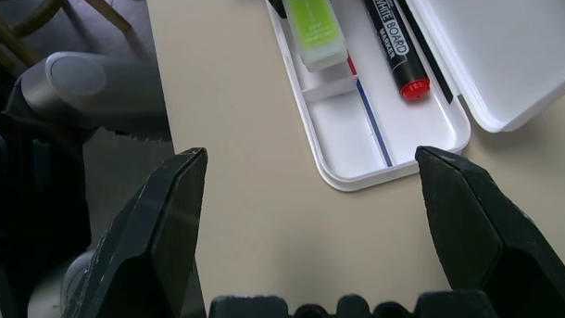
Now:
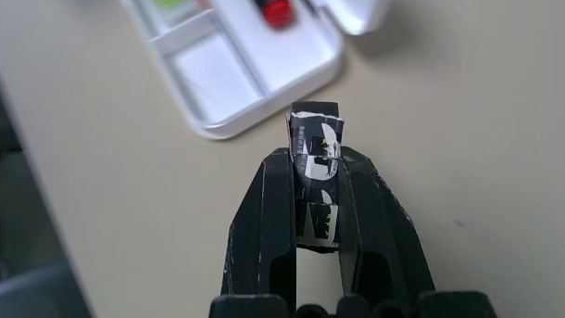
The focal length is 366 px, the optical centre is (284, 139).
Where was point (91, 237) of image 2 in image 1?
[216, 245]
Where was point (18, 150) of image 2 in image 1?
[137, 140]
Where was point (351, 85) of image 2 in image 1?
hidden
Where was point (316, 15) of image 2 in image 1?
[449, 101]
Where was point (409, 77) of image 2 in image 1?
[529, 177]
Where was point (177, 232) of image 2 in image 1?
[288, 261]
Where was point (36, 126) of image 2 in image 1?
[190, 140]
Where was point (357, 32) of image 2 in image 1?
[490, 129]
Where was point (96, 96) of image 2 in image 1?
[242, 127]
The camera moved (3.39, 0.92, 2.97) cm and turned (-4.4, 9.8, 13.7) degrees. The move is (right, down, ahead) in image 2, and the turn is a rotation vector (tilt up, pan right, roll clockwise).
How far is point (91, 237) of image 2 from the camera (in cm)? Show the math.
Match in image 1: (216, 245)
Lens distortion: small
Corrected for the turn = (216, 245) rotated by (4.4, -9.8, -13.7) degrees = (176, 240)
Parallax in x = 176 − 91 = 85 px
Pixels from centre = 176 − 284 = -108 px
Depth = (focal length × move right − pixels from centre × move ahead) / parallax = (366 × 3.39 − (-108) × 2.97) / 85 = (1240.74 − (-320.76)) / 85 = 1561.5 / 85 = 18.4 cm
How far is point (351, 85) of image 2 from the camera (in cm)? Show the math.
Match in image 1: hidden, so can't triangulate
Depth by eye ≈ 19.5 cm
